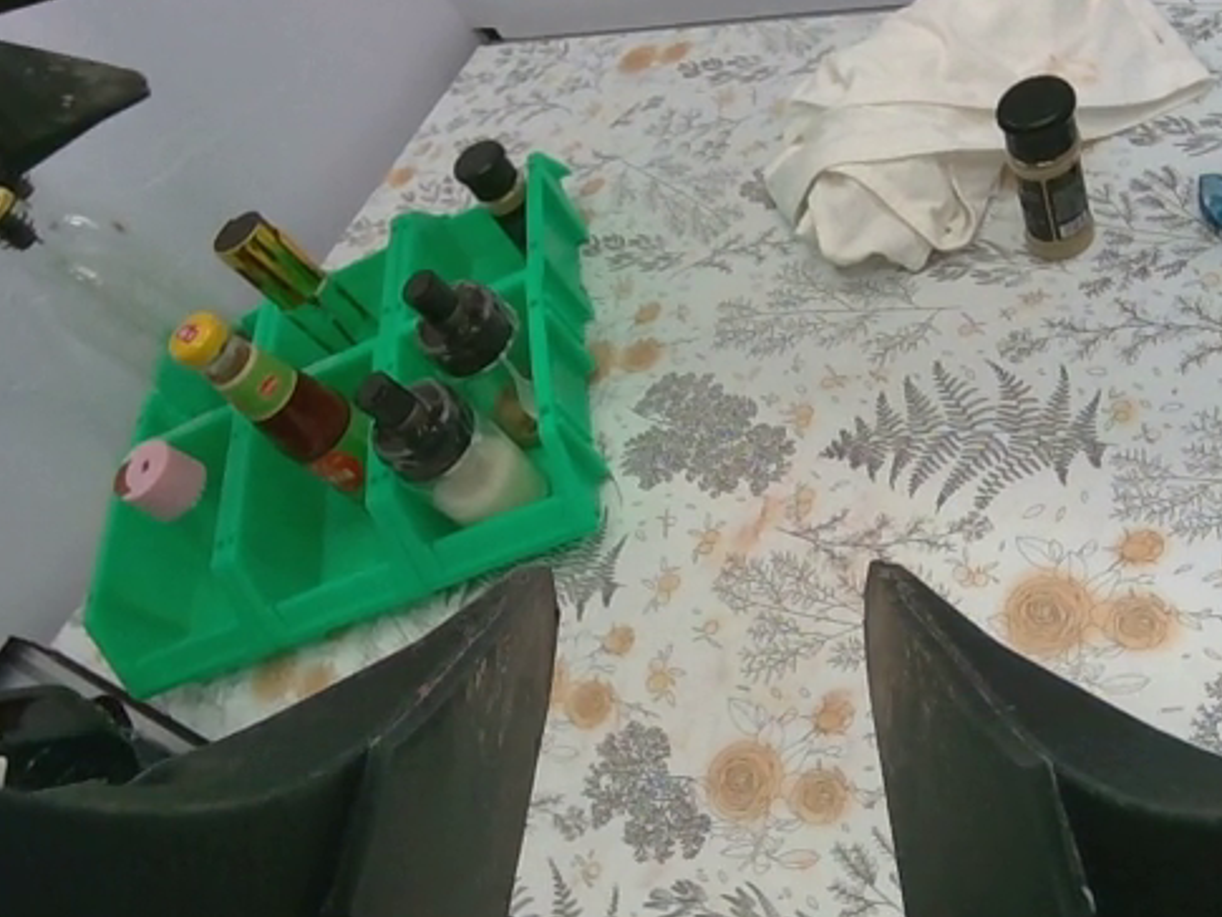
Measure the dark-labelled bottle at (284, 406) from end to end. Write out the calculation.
Physical size ≈ 13.3 cm
Edge pixels: (172, 335), (363, 457)
Apparent size = √((363 - 172)² + (457 - 335)²) = 227 px
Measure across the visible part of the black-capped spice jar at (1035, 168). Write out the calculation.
Physical size ≈ 3.6 cm
Edge pixels: (1012, 172), (1079, 163)
Apparent size = √((1079 - 1012)² + (172 - 163)²) = 68 px
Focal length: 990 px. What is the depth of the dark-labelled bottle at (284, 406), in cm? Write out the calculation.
Distance = focal length × physical size / apparent size = 990 × 13.3 / 227 = 58.0 cm
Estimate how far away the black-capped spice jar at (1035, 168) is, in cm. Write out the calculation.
Distance = focal length × physical size / apparent size = 990 × 3.6 / 68 = 52.4 cm
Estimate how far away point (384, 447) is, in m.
0.563
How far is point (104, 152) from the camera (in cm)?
80.0
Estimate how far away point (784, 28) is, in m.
0.833
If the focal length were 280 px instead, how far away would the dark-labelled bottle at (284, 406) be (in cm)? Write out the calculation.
Distance = focal length × physical size / apparent size = 280 × 13.3 / 227 = 16.4 cm
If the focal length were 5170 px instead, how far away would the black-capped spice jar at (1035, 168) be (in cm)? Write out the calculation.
Distance = focal length × physical size / apparent size = 5170 × 3.6 / 68 = 273.7 cm
